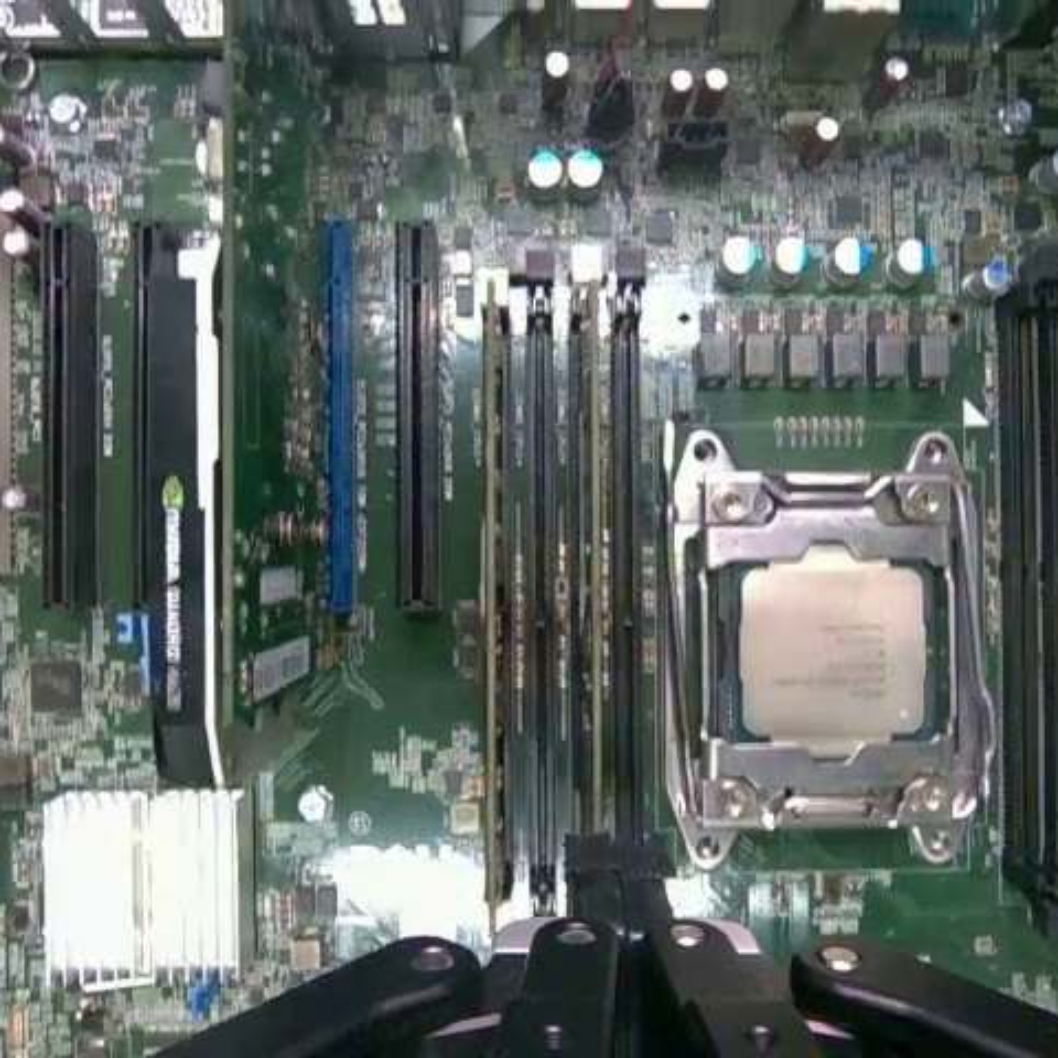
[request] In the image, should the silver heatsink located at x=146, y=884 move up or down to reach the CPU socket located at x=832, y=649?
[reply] up
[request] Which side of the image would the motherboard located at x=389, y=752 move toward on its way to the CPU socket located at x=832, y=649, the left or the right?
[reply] right
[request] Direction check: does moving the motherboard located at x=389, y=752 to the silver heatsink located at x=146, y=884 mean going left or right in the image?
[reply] left
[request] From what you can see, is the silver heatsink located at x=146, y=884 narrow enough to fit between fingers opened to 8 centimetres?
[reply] yep
